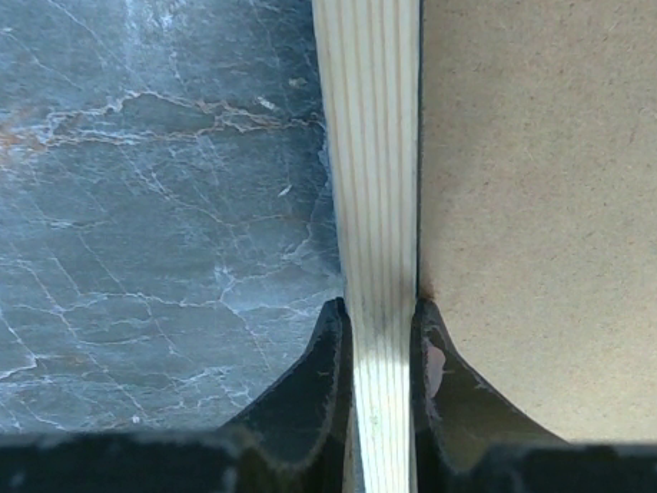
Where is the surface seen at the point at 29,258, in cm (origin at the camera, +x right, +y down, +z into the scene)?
(-6.8, 0.3, 14.8)

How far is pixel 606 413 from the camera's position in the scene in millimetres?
191

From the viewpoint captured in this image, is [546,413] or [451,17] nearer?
[451,17]

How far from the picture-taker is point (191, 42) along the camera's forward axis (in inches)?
4.30

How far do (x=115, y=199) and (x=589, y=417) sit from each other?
155 millimetres

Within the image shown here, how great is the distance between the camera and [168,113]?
4.73 inches

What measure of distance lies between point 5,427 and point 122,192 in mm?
112

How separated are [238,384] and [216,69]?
4.09 inches

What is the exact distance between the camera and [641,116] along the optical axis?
118 millimetres

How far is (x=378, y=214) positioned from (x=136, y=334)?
3.48 inches

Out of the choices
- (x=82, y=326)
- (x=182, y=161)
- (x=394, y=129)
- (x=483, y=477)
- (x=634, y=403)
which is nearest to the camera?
(x=483, y=477)

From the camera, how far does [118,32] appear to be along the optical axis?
0.108 meters

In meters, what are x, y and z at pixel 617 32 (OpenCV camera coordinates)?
(0.052, -0.039, 0.106)

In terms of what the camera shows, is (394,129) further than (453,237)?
No

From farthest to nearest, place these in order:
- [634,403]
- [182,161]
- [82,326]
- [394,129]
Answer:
1. [634,403]
2. [82,326]
3. [182,161]
4. [394,129]

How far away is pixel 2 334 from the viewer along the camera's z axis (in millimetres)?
169

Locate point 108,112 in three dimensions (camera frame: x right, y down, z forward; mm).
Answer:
(-41, -25, 120)

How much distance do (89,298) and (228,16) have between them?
0.084 metres

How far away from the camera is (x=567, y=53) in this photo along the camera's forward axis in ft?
0.358

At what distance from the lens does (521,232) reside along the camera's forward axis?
141 mm

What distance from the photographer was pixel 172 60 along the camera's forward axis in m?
0.112

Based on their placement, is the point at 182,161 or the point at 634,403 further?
the point at 634,403

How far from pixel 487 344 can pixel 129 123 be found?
4.20 inches
